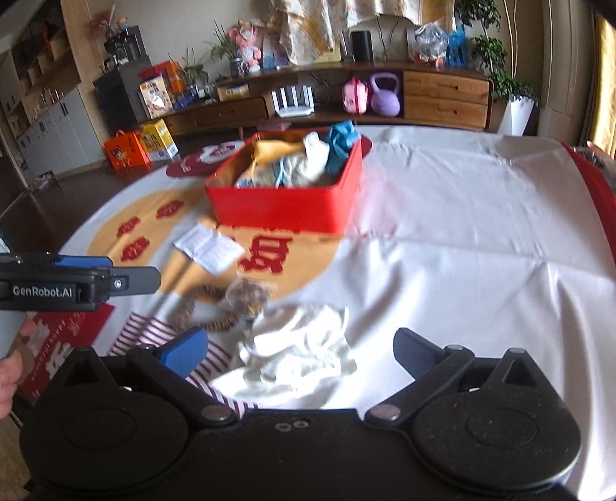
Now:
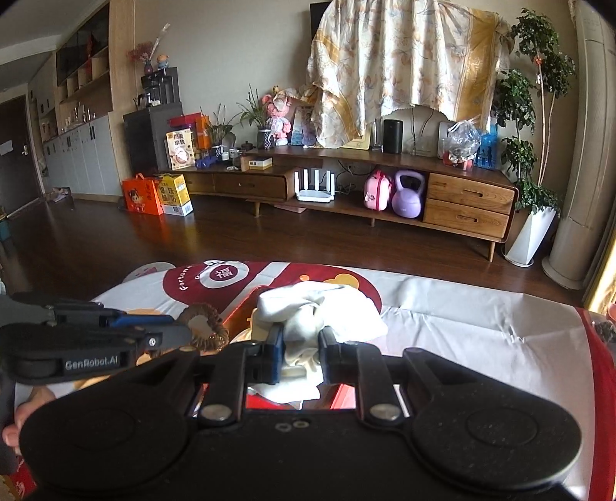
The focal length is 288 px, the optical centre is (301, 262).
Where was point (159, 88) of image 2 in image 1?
[124, 48]
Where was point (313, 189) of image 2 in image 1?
[292, 106]
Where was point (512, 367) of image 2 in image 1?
[505, 179]
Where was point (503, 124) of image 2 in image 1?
[469, 24]
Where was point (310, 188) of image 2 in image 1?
[289, 104]
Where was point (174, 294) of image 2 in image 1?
[179, 176]
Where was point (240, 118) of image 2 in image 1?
[210, 55]
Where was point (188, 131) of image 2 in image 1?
[160, 79]
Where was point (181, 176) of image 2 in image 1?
[161, 121]
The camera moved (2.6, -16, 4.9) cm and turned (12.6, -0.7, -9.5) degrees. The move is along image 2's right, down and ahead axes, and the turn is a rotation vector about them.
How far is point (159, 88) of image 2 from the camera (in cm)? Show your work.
Same point in image 1: (124, 48)
Lens distortion: too large to triangulate
Estimated depth ≈ 191.6 cm
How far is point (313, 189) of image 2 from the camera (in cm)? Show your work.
Same point in image 1: (292, 106)
Lens distortion: too large to triangulate
Estimated depth ≈ 186.3 cm
